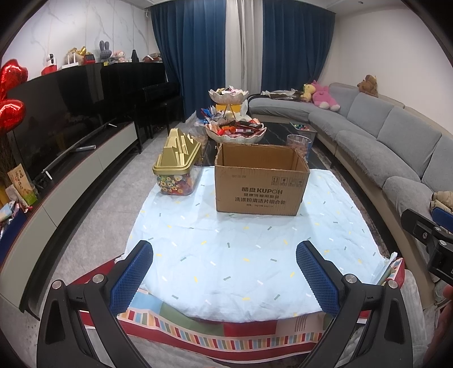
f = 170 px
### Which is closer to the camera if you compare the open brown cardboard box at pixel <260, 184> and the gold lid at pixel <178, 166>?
open brown cardboard box

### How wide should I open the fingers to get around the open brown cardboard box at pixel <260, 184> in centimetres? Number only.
23.1

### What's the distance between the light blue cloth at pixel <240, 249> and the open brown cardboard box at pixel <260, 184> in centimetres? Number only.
16.4

